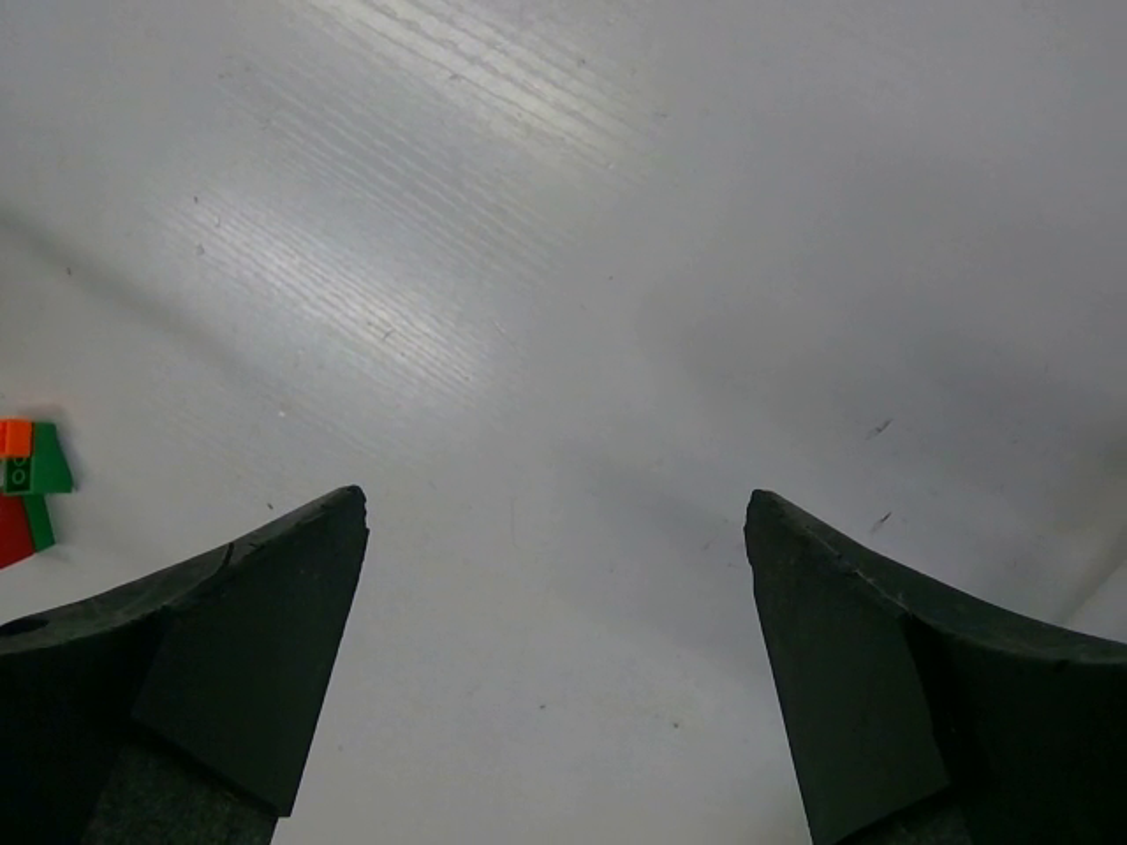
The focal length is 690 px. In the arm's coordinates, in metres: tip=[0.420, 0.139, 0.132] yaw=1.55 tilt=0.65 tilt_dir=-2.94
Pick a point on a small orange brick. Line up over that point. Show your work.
Small orange brick: pixel (13, 430)
Going straight down, the gripper lands at: (618, 394)
Gap right in the picture: about -0.260 m
Gap up in the picture: about -0.020 m
Picture right, in the arm's axes = (cos(yaw), sin(yaw)) = (cos(1.55), sin(1.55)) = (0.021, 1.000)
Picture up, in the arm's axes = (-sin(yaw), cos(yaw)) = (-1.000, 0.021)
Move = gap right * picture right + gap up * picture up = -0.260 * (0.021, 1.000) + (-0.020) * (-1.000, 0.021) = (0.015, -0.260) m
Target = tip + move = (0.420, 0.139) + (0.015, -0.260) = (0.435, -0.121) m
Distance to move = sqrt(0.015^2 + (-0.260)^2) = 0.260 m
Already lined up (within 0.02 m)? 0.260 >= 0.02, so no
